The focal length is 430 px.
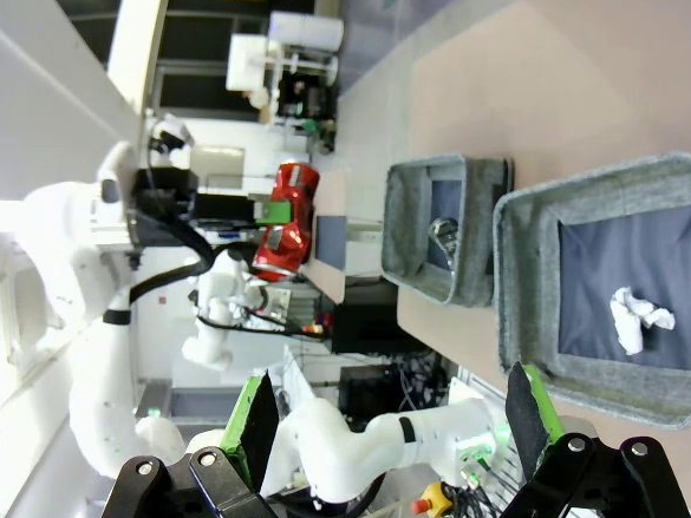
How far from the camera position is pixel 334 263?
2075 mm

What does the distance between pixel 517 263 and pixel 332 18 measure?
5.27 metres

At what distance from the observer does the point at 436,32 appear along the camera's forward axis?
8.440 feet

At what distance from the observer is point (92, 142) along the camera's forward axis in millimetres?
3920

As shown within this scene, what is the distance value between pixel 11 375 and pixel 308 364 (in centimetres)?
205.2

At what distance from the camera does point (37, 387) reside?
2376 millimetres

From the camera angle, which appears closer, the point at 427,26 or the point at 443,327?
the point at 443,327

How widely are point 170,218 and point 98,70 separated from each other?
4449 mm

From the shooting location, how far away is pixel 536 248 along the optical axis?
1.648ft

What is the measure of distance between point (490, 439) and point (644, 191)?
2.007ft

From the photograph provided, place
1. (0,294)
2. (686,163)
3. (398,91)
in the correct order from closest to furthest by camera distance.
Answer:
(686,163) < (0,294) < (398,91)

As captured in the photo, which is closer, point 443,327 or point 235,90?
point 443,327

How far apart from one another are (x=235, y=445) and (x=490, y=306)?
22.78 inches

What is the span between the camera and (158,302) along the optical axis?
5.76 meters

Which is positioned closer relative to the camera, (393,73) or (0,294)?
(0,294)

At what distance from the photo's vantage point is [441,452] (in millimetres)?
785

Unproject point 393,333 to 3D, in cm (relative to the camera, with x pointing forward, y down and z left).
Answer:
(197.6, 34.6, -22.4)

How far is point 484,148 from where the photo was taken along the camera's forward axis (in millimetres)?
650

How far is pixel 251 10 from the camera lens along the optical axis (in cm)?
499.2

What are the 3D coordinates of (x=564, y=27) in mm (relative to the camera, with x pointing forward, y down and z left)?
(455, -305, -282)

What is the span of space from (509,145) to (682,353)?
390mm

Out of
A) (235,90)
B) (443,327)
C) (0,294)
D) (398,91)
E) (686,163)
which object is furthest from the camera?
(235,90)

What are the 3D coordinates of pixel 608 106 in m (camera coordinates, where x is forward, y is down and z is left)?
(0.401, -0.174, -0.295)
